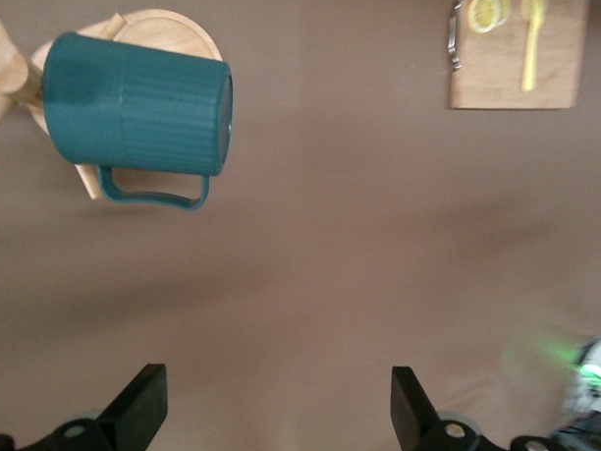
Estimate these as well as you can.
* **camera-to-pixel [391, 317] distance:** 70.9 cm
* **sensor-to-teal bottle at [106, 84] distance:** teal bottle not visible
* **pixel of the rack:** [176, 26]
* **cup in frame:** Y
